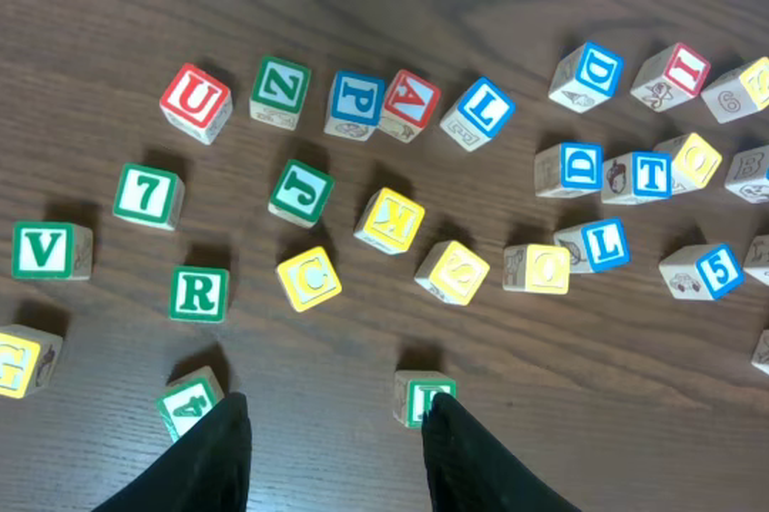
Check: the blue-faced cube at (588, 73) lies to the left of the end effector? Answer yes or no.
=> No.
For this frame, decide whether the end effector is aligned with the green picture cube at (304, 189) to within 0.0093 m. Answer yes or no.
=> No.
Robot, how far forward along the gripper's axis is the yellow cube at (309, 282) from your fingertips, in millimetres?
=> 162 mm.
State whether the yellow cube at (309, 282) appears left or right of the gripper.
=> Left.
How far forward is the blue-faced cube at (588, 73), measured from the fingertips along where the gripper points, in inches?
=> 10.1 in.
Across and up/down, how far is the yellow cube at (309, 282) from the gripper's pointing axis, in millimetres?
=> 13 mm to the left, 59 mm down.
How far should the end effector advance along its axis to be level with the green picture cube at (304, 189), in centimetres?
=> 18.8 cm.
